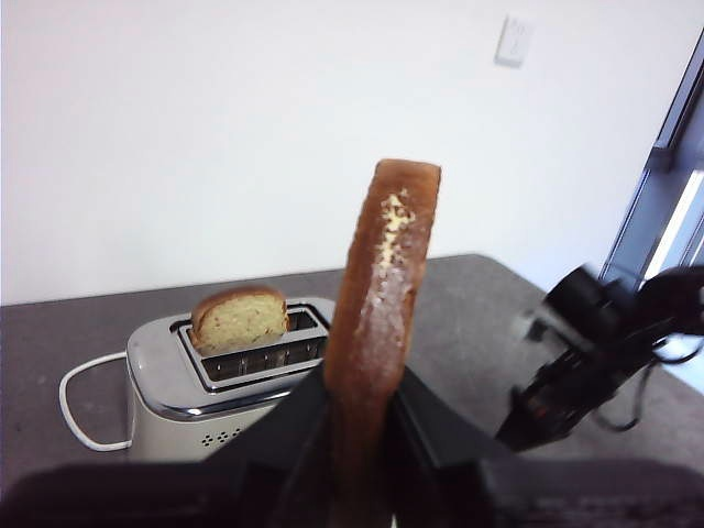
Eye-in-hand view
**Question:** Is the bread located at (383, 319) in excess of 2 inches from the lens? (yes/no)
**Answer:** Yes.

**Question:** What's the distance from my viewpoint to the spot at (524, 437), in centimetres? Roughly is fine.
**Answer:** 53 centimetres, roughly.

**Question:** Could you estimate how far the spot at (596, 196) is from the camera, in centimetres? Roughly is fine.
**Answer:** About 158 centimetres from the camera.

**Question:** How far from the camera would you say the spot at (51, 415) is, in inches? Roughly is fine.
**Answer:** I'd say 24 inches.

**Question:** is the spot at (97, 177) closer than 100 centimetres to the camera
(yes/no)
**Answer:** Yes.

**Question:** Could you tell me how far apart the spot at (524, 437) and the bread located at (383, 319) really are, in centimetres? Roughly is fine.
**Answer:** I get 50 centimetres.

